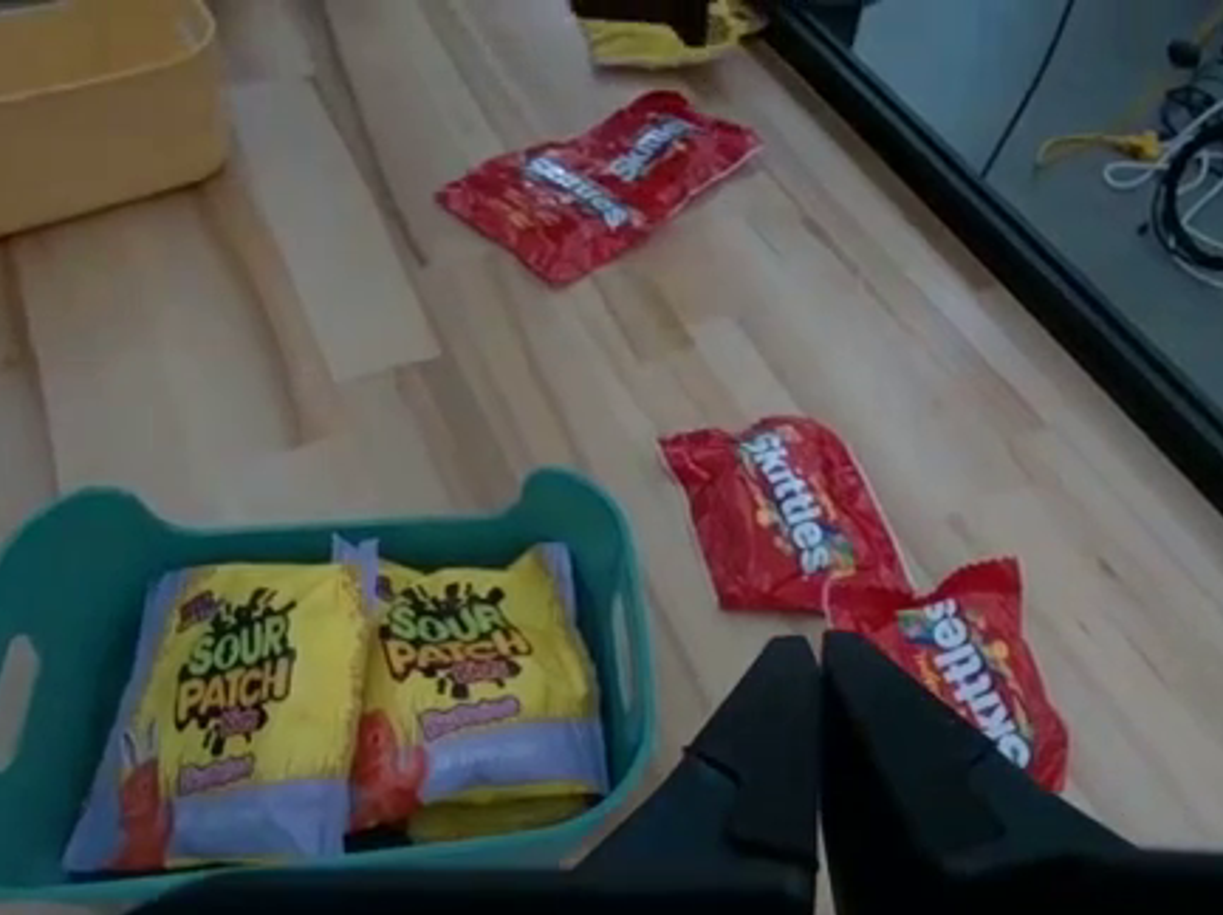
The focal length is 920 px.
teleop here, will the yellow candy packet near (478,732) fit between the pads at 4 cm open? no
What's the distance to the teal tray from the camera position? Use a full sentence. The z-distance from the camera to the teal tray is 23.7 cm.
